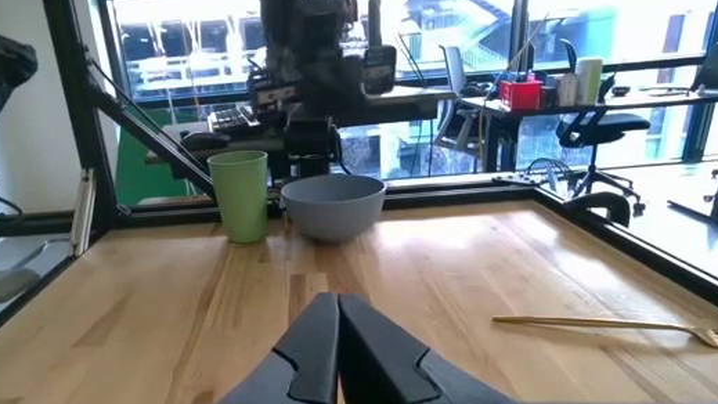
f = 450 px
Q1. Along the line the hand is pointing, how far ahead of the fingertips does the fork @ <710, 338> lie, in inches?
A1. about 8.9 in

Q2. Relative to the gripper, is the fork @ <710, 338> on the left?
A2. no

